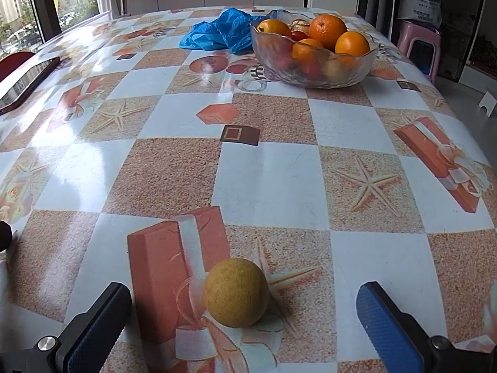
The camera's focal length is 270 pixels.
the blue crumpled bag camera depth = 10 inches.
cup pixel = Not in frame.
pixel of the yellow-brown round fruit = x=235, y=293
